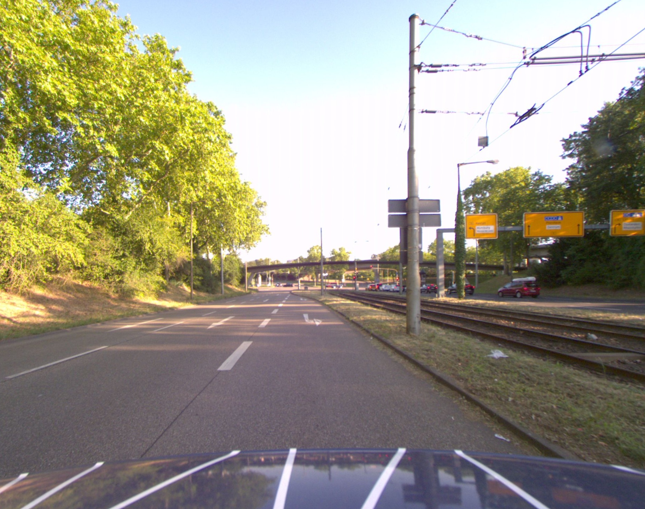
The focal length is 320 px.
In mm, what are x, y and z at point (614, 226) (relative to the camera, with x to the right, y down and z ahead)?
(22667, -2009, 27996)

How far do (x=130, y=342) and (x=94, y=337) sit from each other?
2.31 metres

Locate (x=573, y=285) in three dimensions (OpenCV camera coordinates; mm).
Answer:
(28536, 3847, 39876)

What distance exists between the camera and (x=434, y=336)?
29.4 ft

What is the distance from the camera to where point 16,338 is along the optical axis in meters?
9.58

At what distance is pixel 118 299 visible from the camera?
848 inches

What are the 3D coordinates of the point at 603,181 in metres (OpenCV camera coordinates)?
(27.51, -6.95, 35.78)

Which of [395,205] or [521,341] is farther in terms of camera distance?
[521,341]

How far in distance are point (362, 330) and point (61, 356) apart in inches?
337

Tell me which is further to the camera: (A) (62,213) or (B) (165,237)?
(B) (165,237)

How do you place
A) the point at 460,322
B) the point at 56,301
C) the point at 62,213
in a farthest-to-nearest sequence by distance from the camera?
1. the point at 56,301
2. the point at 62,213
3. the point at 460,322

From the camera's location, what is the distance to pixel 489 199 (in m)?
60.7

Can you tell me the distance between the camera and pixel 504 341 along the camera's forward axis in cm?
933

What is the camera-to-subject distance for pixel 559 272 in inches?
1666

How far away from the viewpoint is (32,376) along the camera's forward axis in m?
5.68

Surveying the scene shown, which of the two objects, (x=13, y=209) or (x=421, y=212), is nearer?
(x=421, y=212)

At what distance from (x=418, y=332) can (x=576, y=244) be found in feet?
139

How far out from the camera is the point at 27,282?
45.9ft

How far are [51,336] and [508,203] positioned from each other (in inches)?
2059

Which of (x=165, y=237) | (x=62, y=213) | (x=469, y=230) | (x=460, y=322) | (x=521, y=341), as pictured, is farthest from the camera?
(x=469, y=230)

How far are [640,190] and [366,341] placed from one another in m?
41.3

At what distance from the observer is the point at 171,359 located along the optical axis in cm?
704

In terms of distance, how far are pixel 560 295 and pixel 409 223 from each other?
36.0 m
